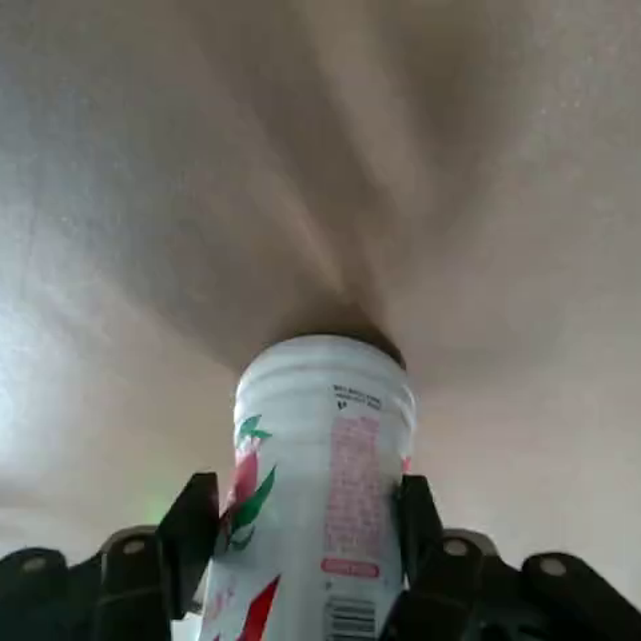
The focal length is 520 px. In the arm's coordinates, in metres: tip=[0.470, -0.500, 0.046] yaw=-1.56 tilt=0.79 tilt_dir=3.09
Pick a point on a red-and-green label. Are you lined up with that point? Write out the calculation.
Red-and-green label: at (333, 496)
Spot straight below the gripper: (326, 352)
Gap right in the image ≈ 0.008 m
Gap up in the image ≈ 0.021 m, ignoring height (the point only appears below the landing spot because of the viewpoint)
Image right, in the arm's axes = (cos(yaw), sin(yaw)) = (cos(-1.56), sin(-1.56)) = (0.011, -1.000)
Image up, in the arm's axes = (-sin(yaw), cos(yaw)) = (1.000, 0.011)
Move = gap right · image right + gap up · image up = 0.008 · (0.011, -1.000) + 0.021 · (1.000, 0.011) = (0.021, -0.008) m
New position = tip + move = (0.470, -0.500) + (0.021, -0.008) = (0.491, -0.508) m
Distance to move = √(0.021² + (-0.008)²) = 0.022 m
Lined up (within 0.02 m)? 0.022 ≥ 0.02, so no
